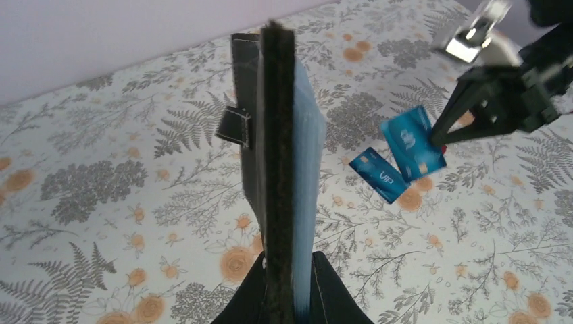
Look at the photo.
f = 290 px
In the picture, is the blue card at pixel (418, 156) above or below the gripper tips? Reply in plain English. In the picture, the blue card at pixel (418, 156) is above the gripper tips.
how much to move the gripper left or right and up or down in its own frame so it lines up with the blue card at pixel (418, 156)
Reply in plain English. Go 0.148 metres to the right and 0.068 metres down.
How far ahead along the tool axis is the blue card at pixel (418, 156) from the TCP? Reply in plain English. 0.241 metres from the fingertips.
